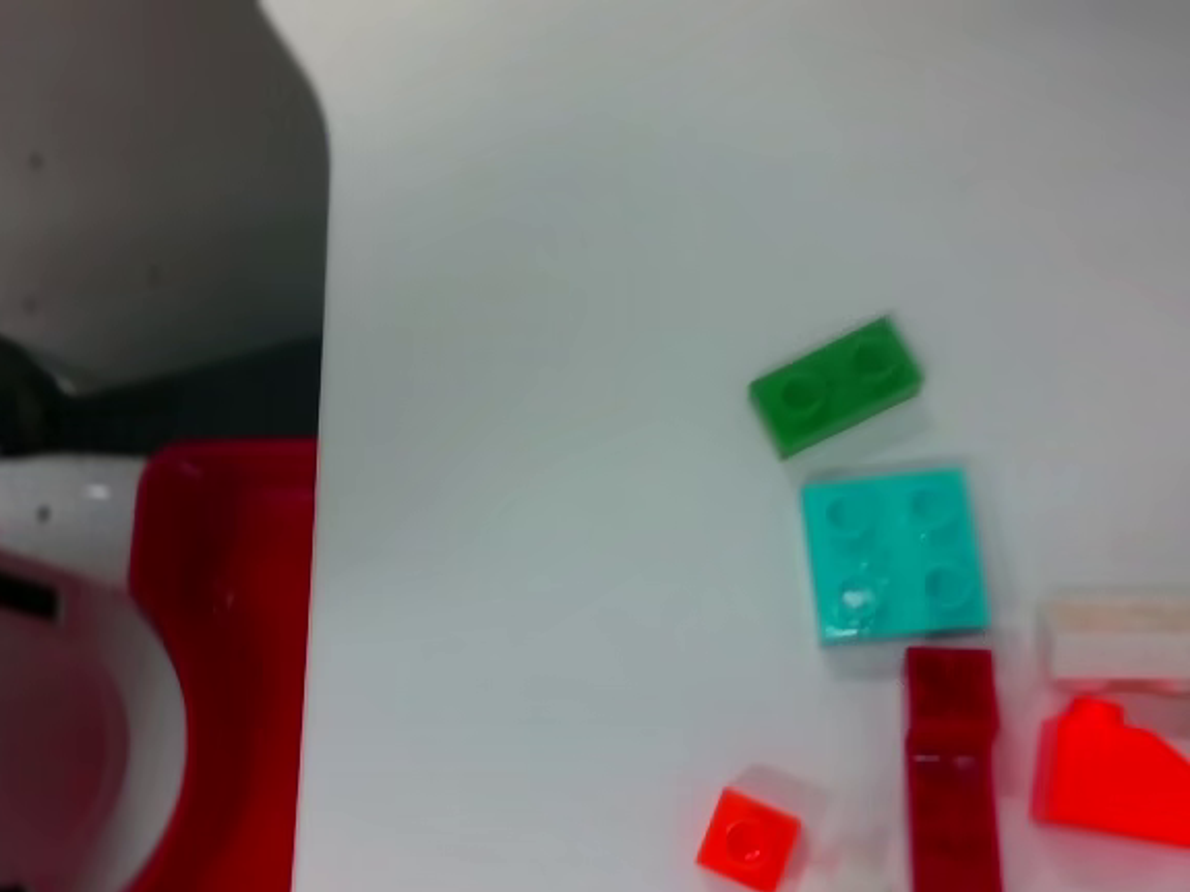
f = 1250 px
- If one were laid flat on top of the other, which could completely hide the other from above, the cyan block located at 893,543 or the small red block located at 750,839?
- The cyan block
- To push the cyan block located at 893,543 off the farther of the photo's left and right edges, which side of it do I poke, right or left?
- Right
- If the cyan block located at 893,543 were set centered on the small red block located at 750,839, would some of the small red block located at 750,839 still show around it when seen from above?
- No
